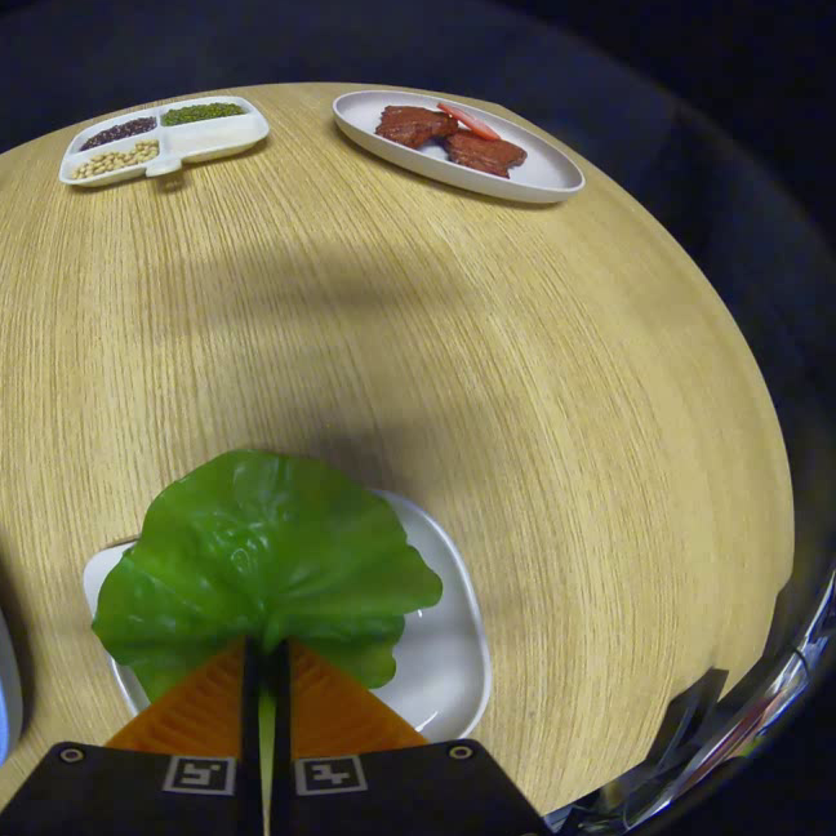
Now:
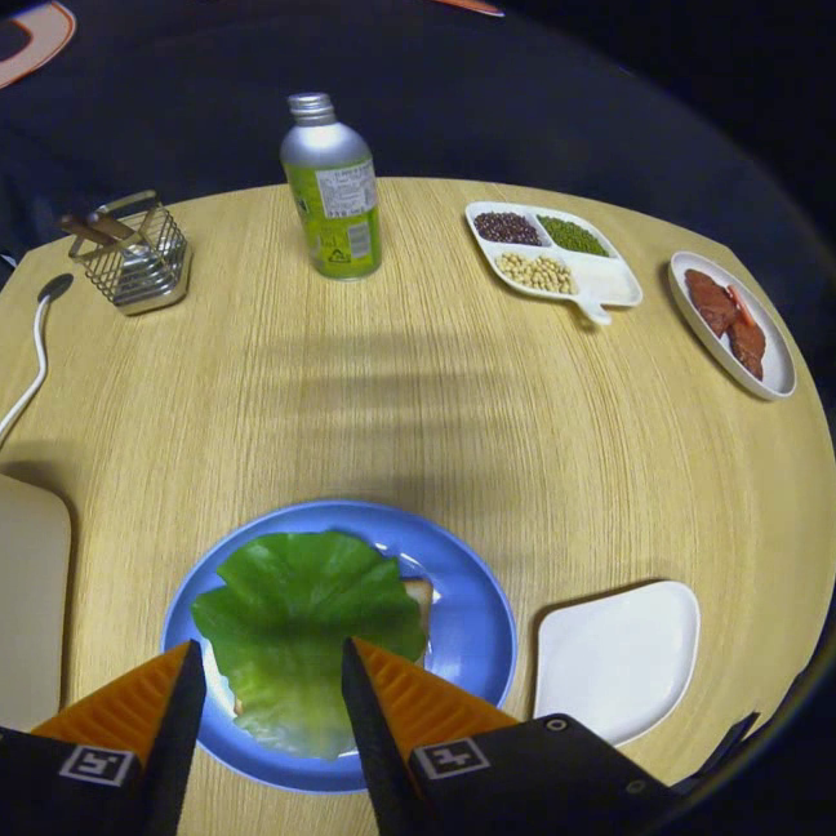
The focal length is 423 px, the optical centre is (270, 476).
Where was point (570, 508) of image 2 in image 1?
[97, 411]
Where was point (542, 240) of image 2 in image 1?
[150, 128]
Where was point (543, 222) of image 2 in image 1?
[169, 111]
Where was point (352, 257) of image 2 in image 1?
out of view
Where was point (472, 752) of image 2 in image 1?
on the gripper
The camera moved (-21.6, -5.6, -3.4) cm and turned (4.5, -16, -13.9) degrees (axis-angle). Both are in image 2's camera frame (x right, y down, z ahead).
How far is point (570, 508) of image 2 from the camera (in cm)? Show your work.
Match in image 1: (97, 411)
Lens distortion: too large to triangulate
Depth by eye ≈ 22.9 cm
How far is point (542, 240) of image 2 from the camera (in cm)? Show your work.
Match in image 1: (150, 128)
Lens distortion: too large to triangulate
Depth by eye ≈ 28.6 cm
